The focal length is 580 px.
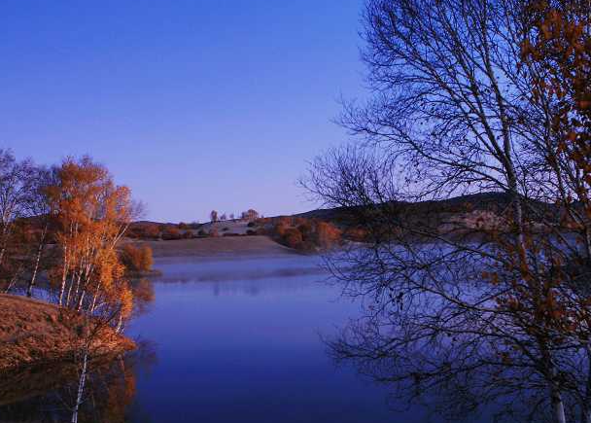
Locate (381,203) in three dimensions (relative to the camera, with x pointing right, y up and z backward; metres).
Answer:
(1.27, 0.11, -8.47)

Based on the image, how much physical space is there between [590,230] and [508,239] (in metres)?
1.15

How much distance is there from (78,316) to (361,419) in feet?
51.1

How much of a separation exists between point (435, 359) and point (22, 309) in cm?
2434

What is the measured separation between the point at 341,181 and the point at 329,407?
473 inches

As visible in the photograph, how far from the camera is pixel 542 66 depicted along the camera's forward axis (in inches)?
213

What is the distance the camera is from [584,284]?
7.33m

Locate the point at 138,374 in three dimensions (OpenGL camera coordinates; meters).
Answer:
(-6.60, -6.90, -24.32)

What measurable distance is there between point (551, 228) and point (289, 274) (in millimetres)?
56353

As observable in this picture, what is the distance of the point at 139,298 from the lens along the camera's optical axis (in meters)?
40.8

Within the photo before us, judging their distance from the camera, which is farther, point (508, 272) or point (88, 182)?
point (88, 182)

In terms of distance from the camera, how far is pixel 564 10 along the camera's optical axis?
6383mm

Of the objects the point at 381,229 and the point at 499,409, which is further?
the point at 499,409

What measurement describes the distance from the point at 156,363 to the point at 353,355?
19.6m

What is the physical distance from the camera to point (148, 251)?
63.3m

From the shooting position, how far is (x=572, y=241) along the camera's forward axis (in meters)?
8.99

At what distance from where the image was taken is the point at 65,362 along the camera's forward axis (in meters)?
26.2

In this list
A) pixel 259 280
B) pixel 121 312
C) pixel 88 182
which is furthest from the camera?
pixel 259 280

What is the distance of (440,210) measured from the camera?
837cm

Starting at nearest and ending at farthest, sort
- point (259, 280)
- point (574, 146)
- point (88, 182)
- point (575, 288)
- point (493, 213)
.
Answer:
point (574, 146)
point (575, 288)
point (493, 213)
point (88, 182)
point (259, 280)

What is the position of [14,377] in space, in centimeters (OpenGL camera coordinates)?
(-1135, -674, -2345)

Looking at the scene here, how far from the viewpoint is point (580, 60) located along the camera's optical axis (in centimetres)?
490

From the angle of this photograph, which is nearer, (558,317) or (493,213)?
(558,317)
